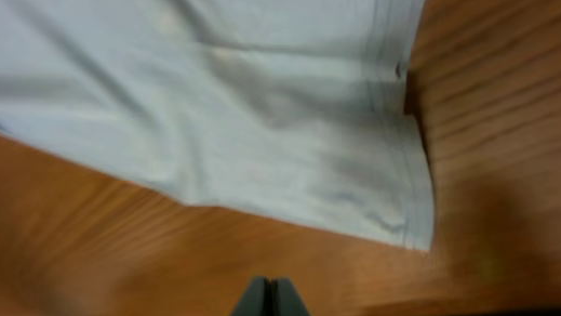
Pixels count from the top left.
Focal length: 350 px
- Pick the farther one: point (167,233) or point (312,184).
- Point (167,233).
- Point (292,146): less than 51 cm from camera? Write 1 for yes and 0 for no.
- 1
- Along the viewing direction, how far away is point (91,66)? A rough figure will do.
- About 23 cm.
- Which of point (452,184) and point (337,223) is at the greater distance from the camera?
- Point (337,223).
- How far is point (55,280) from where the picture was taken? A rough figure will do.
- About 41 cm.
